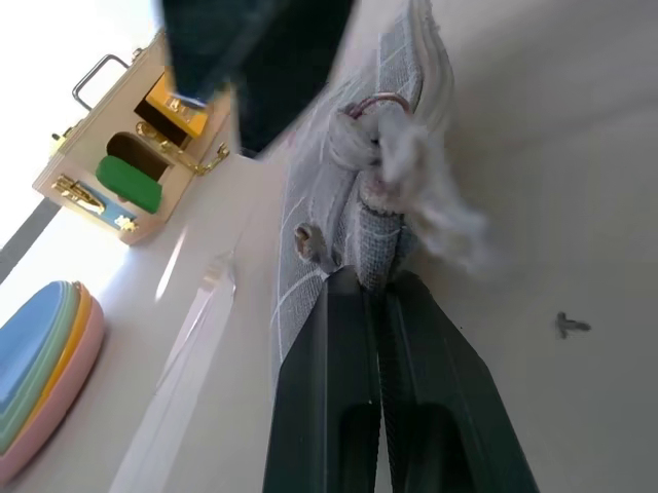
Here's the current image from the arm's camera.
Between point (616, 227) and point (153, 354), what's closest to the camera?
Point (616, 227).
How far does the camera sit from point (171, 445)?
20.2 cm.
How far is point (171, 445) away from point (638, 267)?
20.8 cm.
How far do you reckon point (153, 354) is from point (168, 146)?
29.3 cm.
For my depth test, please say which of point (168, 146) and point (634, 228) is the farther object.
Point (168, 146).
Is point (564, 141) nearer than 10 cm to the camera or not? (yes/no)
No.
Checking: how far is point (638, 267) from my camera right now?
10.2 cm.
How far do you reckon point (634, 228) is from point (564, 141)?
4.5 cm.
